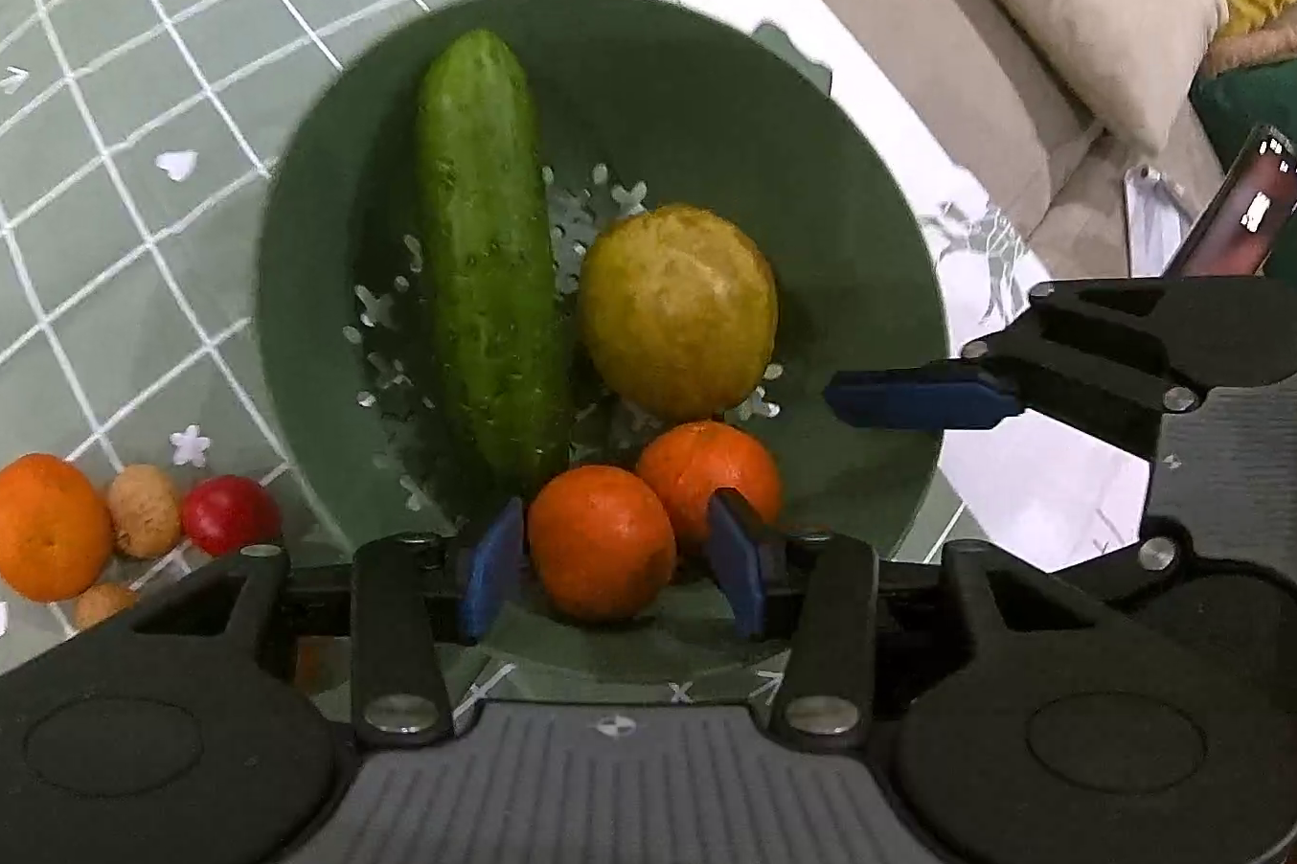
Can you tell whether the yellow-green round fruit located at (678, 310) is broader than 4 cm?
yes
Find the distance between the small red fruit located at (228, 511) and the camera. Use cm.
17.6 cm
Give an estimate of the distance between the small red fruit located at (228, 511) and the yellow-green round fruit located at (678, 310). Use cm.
14.1 cm
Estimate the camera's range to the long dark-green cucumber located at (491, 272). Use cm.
18.5 cm
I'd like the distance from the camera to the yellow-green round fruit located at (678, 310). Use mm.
203 mm
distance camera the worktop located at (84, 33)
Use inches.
8.8 in
